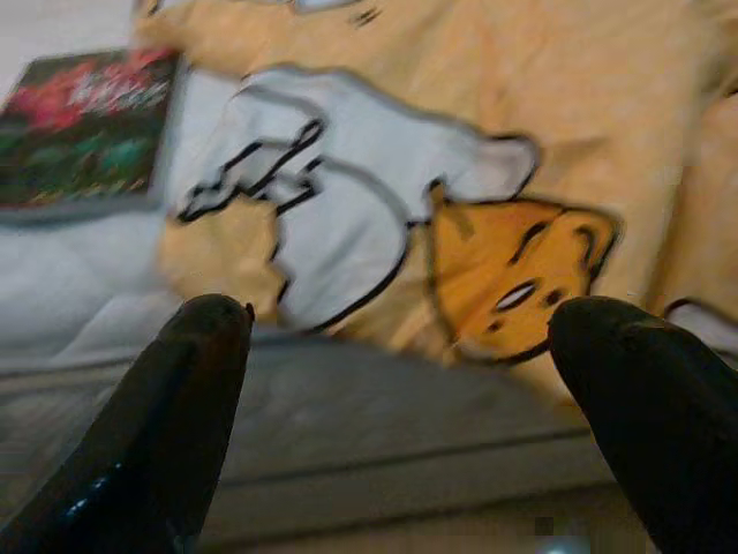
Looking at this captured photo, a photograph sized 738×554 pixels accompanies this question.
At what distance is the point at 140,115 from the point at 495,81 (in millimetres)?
282

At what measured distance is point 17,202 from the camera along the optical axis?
32.1 cm

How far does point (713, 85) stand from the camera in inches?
12.40

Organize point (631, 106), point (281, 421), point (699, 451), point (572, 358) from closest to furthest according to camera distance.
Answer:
point (699, 451) < point (572, 358) < point (631, 106) < point (281, 421)

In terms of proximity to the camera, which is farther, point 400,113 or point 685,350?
point 400,113

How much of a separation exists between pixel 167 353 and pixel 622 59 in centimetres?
34.8

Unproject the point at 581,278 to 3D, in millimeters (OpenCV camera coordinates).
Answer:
(120, 3, 263)

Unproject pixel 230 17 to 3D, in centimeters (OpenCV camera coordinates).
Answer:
(-13.1, -24.0, 43.8)

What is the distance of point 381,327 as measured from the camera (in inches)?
12.65

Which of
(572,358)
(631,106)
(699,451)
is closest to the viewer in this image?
(699,451)

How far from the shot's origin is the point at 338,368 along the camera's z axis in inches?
14.62

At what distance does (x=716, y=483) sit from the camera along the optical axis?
6.0 centimetres

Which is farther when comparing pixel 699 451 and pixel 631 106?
pixel 631 106

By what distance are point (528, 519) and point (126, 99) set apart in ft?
2.802

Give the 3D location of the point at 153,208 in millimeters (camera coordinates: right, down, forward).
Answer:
(-154, -46, 333)

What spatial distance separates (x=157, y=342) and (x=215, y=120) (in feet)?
1.164

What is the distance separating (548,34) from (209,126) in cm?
27.4

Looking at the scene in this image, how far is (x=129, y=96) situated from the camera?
0.395 m

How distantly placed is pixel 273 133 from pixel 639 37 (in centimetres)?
26.0

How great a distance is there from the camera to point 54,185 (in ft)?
1.077

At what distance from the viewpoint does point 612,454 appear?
3.25 inches

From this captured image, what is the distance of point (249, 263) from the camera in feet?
1.003

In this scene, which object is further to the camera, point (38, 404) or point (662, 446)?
point (38, 404)
